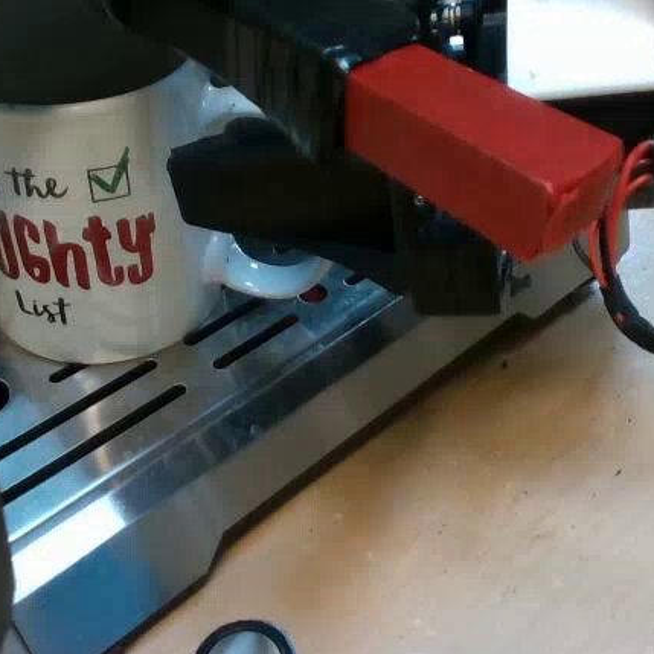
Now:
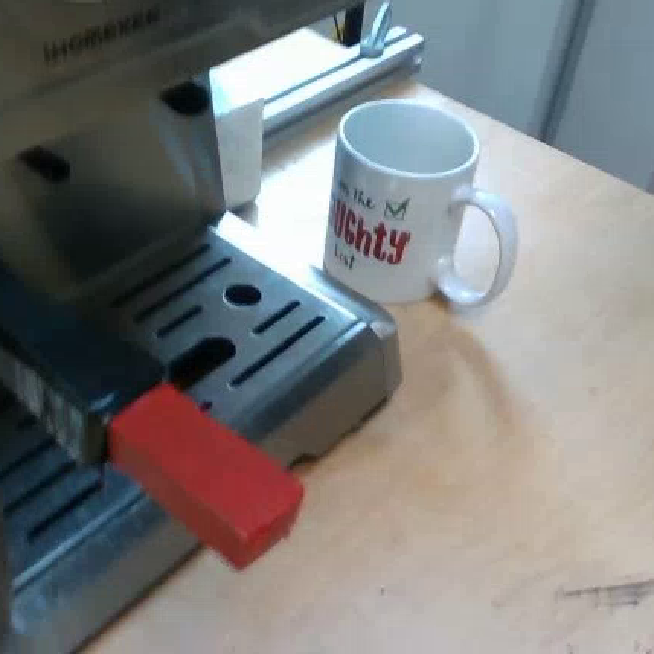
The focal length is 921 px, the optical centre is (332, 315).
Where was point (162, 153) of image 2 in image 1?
out of view
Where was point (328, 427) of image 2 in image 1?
[546, 287]
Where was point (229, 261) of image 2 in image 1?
hidden
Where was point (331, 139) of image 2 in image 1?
hidden
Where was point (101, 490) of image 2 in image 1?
[295, 323]
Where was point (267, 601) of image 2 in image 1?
[480, 471]
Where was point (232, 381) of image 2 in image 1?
hidden
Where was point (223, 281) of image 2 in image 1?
hidden
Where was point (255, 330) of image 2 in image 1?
hidden
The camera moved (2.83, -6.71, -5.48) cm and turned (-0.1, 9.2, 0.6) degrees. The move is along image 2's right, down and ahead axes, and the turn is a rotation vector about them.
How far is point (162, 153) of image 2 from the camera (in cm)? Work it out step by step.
In image 1: out of view, so can't triangulate
Estimated depth ~ 45.2 cm
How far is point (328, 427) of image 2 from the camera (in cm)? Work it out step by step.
In image 1: (546, 287)
Lens distortion: small
With the camera's turn undone = (546, 287) rotated by (0.1, -9.2, -0.6) degrees = (394, 285)
Parallax in y = 285 - 427 = -142 px
Pixels from centre = 285 - 315 = -30 px
Depth = (focal length * move down - pixels from centre * move ahead) / parallax = (921 * (-6.71) - (-30) * (-5.48)) / (-142) = (-6179.91 - 164.4) / (-142) = -6344.31 / (-142) = 44.7 cm
